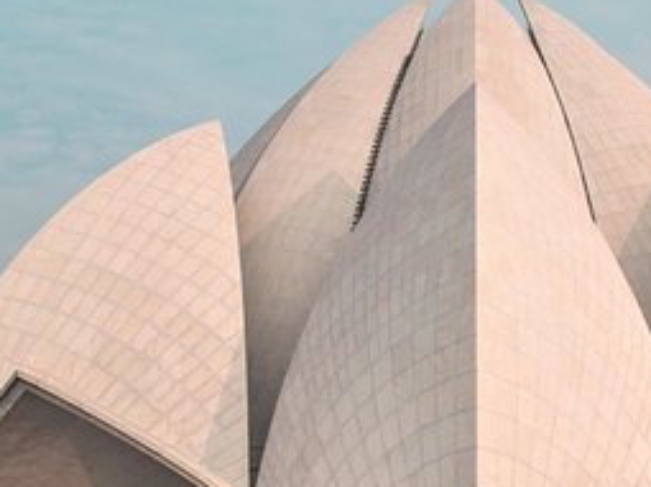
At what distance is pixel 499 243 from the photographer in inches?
1104

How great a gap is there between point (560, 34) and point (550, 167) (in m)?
9.26

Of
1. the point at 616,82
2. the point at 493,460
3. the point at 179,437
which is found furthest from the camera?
the point at 616,82

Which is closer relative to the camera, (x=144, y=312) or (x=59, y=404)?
(x=59, y=404)

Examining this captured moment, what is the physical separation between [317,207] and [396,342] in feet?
30.8

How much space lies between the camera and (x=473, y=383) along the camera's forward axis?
2594 cm

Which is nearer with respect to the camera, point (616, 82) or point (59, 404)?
point (59, 404)

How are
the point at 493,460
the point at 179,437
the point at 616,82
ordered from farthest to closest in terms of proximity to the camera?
1. the point at 616,82
2. the point at 179,437
3. the point at 493,460

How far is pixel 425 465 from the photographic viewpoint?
85.2 feet

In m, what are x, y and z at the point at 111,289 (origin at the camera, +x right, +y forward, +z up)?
(-4.48, 33.08, -0.97)

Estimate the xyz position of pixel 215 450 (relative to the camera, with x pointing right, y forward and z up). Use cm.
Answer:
(-219, 3141, -417)

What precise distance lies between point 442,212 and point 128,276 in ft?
25.8

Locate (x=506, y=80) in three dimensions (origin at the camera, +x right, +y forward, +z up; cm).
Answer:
(438, 3717, 395)

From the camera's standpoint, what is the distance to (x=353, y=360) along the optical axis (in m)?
28.7

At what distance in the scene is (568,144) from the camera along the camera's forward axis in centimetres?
3702

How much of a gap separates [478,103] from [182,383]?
8.43 meters

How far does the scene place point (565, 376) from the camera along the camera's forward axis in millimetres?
27358

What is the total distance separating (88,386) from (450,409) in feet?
30.1

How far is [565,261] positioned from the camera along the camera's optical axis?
2905 centimetres

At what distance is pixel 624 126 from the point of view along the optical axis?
3738cm

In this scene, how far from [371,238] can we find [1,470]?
27.1 feet

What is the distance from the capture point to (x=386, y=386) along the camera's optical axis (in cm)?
2754

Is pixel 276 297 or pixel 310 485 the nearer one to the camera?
pixel 310 485
